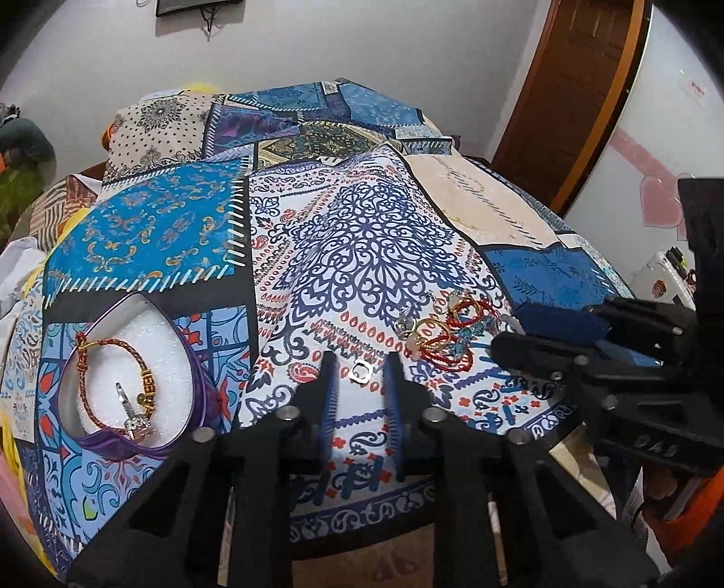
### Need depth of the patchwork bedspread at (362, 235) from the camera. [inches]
6.6 inches.

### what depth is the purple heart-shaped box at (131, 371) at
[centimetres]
10.4 centimetres.

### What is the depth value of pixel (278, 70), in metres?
0.981 metres.

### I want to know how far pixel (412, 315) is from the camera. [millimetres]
141 millimetres.

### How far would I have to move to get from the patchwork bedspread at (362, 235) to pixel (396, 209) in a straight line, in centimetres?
4.4 centimetres.

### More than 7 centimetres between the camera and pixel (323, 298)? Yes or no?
Yes.

